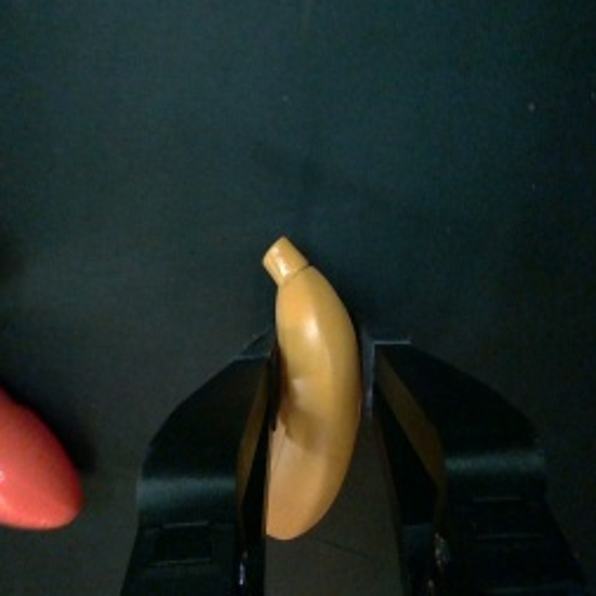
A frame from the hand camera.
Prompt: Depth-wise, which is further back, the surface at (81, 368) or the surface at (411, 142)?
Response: The surface at (81, 368).

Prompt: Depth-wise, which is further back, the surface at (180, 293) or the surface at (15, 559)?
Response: The surface at (15, 559).

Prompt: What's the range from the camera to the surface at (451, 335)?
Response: 12.8 cm.

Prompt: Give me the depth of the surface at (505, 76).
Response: 11.0 cm.

